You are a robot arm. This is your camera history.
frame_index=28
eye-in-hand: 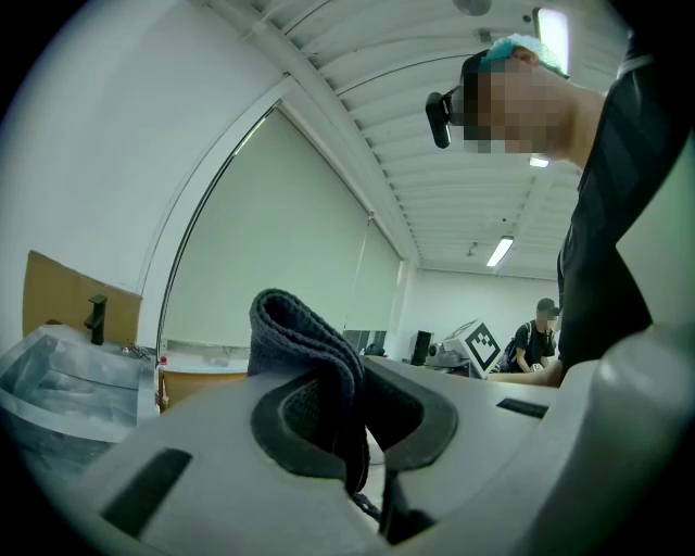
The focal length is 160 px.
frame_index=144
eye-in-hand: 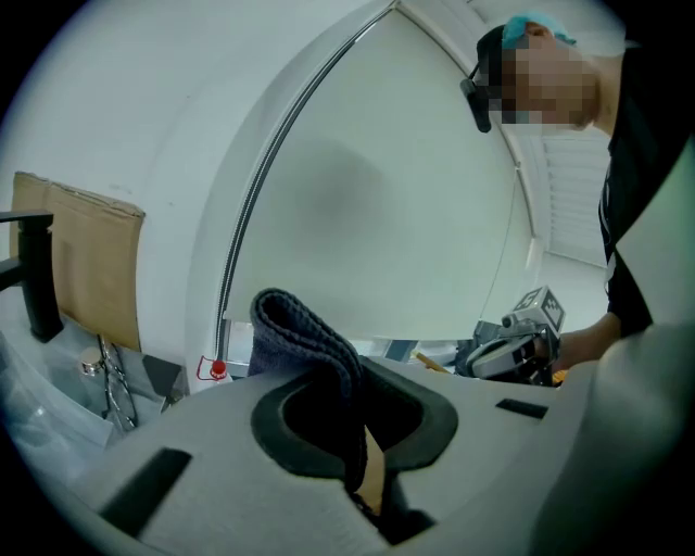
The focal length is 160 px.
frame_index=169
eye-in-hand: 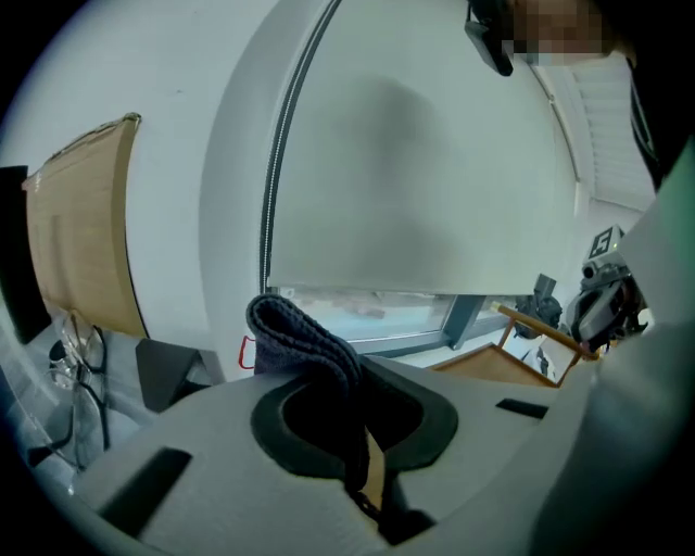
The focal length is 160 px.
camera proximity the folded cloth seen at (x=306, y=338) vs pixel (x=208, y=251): The folded cloth seen at (x=306, y=338).
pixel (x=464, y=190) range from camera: 0.42 meters.
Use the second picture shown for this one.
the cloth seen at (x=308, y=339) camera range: 0.08 meters.
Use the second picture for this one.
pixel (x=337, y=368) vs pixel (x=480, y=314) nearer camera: Pixel (x=337, y=368).
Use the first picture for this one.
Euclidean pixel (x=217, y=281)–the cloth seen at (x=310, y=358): 1.10 meters.
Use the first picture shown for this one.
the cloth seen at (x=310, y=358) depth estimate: 0.08 meters.
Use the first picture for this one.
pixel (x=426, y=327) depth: 3.56 meters.
